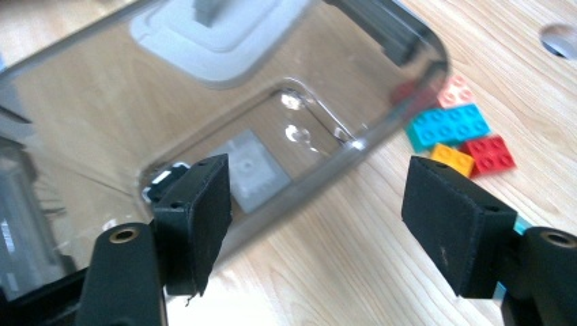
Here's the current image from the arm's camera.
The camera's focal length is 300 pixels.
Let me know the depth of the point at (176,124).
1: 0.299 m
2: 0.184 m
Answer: 1: 0.299 m
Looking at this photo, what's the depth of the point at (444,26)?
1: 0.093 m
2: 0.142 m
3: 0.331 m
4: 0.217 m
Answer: 3: 0.331 m
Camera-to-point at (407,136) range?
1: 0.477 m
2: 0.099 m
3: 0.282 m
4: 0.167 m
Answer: 3: 0.282 m
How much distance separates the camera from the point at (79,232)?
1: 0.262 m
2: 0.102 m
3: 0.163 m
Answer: 1: 0.262 m
